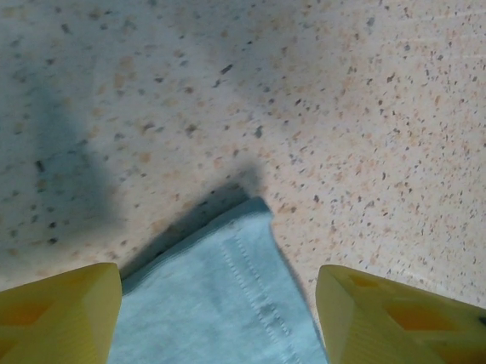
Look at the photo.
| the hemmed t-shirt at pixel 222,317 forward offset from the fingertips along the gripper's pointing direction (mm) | 23 |
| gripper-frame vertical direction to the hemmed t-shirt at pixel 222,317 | down |
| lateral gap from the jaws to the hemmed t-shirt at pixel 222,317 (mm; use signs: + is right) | 2 |
